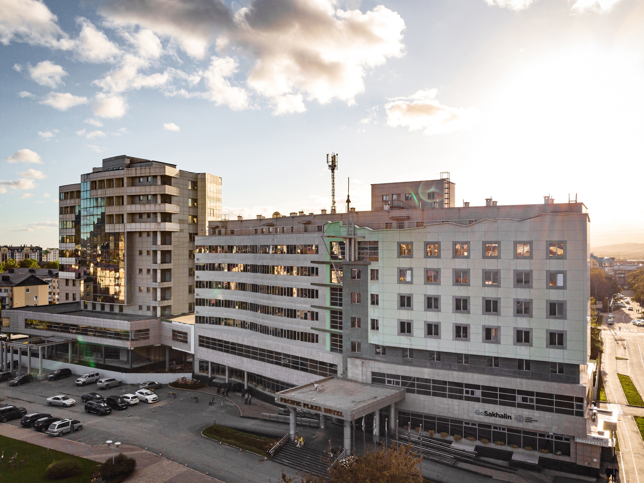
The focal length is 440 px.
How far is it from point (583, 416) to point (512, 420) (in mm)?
7003

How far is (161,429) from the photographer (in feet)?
190

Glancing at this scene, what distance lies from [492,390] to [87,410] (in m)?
56.7

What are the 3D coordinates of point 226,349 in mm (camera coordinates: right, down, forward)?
(-17033, 19356, 78070)

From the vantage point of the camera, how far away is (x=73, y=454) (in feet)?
164

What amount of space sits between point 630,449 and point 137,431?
2420 inches

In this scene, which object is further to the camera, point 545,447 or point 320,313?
point 320,313

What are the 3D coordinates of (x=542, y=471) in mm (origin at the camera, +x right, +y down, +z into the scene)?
(23537, 24573, 47667)

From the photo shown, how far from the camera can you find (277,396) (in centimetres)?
5333

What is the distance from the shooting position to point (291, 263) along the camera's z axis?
223 feet

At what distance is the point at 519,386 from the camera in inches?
1942

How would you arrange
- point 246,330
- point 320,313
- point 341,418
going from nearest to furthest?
point 341,418 → point 320,313 → point 246,330

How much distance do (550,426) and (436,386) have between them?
1229 cm

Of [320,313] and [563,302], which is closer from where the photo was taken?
[563,302]

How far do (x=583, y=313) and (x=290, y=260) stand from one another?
128 feet

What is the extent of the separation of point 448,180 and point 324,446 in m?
45.0

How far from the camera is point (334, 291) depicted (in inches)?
2450

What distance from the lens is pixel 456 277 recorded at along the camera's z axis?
176 ft

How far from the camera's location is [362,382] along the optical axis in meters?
58.1

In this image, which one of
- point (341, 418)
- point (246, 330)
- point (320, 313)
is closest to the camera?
point (341, 418)

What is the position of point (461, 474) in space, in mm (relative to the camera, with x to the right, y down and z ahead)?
(14845, 24841, 47264)

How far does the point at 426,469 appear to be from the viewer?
4831 cm

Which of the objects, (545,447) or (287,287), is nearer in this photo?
(545,447)
